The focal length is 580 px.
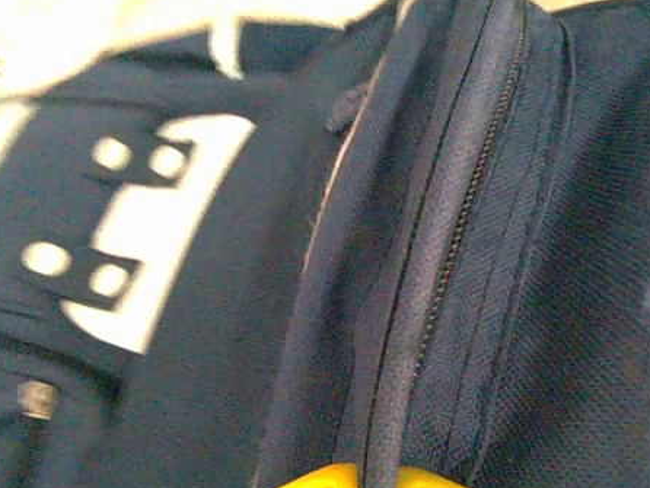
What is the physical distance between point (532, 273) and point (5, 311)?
0.251 metres

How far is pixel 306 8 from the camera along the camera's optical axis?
404 millimetres

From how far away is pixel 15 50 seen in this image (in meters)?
0.418

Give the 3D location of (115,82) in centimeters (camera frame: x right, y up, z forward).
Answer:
(-11.3, 8.7, 32.8)

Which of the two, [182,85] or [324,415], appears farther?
[182,85]

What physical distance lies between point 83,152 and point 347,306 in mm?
237

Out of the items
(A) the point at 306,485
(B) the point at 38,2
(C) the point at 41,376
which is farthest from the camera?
(B) the point at 38,2

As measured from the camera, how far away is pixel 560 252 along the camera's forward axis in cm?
10.4

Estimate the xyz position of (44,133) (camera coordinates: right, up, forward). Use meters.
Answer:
(-0.148, 0.058, 0.319)

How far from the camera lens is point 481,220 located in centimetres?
10.0

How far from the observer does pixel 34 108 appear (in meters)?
0.328

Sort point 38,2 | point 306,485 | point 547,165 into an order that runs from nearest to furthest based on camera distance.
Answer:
point 306,485, point 547,165, point 38,2

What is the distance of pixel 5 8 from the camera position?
1.334 feet

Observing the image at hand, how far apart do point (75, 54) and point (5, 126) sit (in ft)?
0.485

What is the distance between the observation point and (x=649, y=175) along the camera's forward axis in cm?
9.7

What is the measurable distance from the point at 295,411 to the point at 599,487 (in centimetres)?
6.1

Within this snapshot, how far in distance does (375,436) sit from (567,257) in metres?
0.051

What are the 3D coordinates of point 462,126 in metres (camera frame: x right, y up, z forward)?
(0.023, 0.019, 0.095)

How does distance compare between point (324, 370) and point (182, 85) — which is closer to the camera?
point (324, 370)

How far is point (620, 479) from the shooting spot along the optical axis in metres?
0.078

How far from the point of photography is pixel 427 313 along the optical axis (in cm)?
8.7

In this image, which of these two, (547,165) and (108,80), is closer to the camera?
(547,165)

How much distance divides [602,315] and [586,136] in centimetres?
3.9
